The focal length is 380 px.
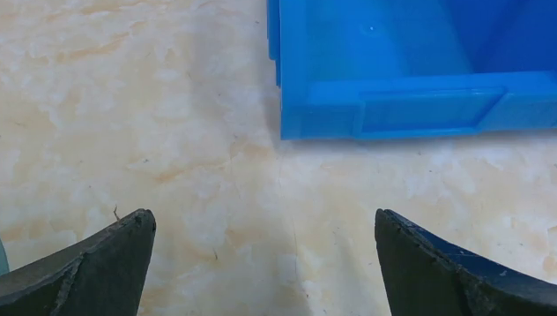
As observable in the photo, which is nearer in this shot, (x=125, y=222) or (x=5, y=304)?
(x=5, y=304)

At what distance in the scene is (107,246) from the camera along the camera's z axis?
0.341ft

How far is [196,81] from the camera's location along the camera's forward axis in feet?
0.884

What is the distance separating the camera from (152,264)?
0.199m

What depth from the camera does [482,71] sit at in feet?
0.853

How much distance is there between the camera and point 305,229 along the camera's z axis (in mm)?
211

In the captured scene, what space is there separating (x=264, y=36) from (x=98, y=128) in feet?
0.457

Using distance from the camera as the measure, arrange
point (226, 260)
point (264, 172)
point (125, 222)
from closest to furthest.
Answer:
point (125, 222) < point (226, 260) < point (264, 172)

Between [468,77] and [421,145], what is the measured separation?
57mm

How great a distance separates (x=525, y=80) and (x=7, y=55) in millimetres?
346

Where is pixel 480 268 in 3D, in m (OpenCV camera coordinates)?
(0.047, 0.026, 0.089)

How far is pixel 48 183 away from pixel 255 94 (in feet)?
0.468

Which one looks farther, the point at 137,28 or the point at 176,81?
the point at 137,28

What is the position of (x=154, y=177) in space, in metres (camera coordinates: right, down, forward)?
(-0.075, 0.012, 0.227)

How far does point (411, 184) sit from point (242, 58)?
0.148 meters

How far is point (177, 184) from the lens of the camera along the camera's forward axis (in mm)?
225

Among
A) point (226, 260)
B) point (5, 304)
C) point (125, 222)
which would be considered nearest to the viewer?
point (5, 304)

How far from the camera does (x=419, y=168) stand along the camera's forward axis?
23.3 centimetres

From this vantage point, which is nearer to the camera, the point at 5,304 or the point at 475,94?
the point at 5,304

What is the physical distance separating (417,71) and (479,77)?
77mm

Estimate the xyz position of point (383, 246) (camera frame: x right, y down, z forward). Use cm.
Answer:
(3.8, 3.2, 13.8)

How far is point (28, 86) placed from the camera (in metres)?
0.267

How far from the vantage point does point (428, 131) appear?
216 millimetres
